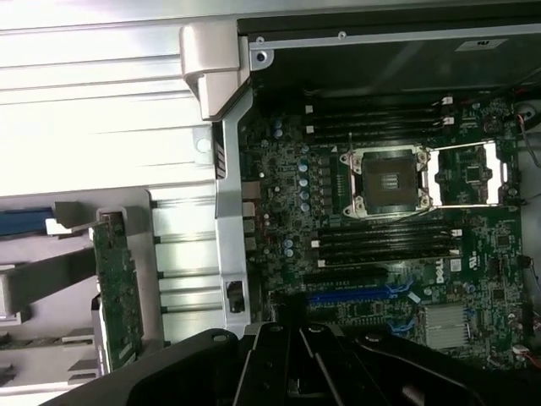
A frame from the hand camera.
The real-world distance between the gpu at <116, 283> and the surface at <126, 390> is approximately 0.264 m.
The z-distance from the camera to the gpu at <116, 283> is 0.311 m.
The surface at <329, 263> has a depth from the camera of 0.336 m.
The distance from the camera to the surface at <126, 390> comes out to 0.074 m.
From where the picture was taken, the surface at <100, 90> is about 0.365 m away.
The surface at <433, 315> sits 0.351 m from the camera.
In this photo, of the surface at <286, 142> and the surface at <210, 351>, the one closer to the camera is the surface at <210, 351>.
